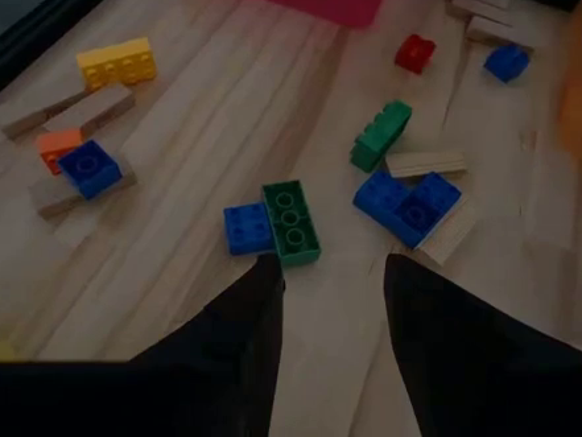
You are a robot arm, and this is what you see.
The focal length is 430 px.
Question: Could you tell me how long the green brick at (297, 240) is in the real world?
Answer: Roughly 6.8 centimeters.

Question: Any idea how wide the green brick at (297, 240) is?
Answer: Around 3.0 centimeters, I'd say.

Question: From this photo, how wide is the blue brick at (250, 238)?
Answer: About 3.3 centimeters across.

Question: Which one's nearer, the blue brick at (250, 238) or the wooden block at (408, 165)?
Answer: Looks like the blue brick.

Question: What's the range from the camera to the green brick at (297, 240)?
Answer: Estimated at 32.2 centimeters.

